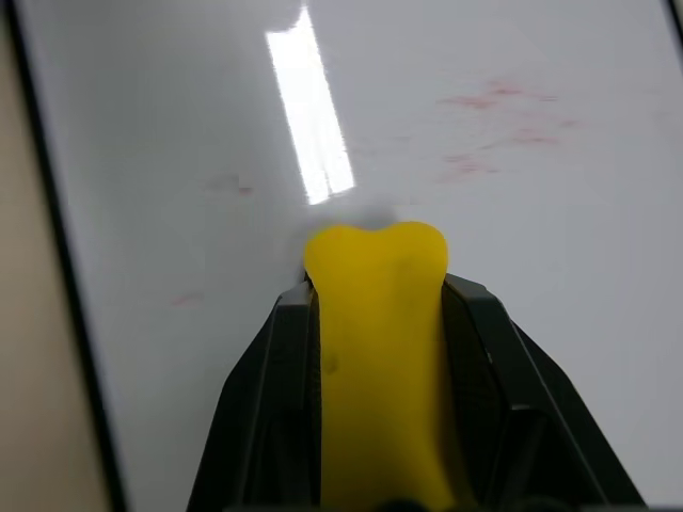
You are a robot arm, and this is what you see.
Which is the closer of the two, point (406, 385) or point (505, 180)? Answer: point (406, 385)
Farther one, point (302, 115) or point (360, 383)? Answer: point (302, 115)
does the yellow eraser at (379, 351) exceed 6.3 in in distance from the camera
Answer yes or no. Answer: No.
